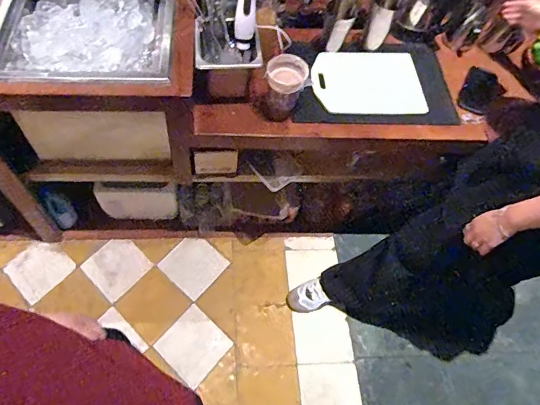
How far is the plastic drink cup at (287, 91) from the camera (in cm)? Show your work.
Edge pixels: (282, 53), (282, 121)
Actual span ≈ 17.0 cm
Span in pixels = 121 − 53 = 68 px
Focal length ≈ 420 px
Distance = focal length × actual span / span in pixels = 420 × 17.0 / 68 = 105.0 cm
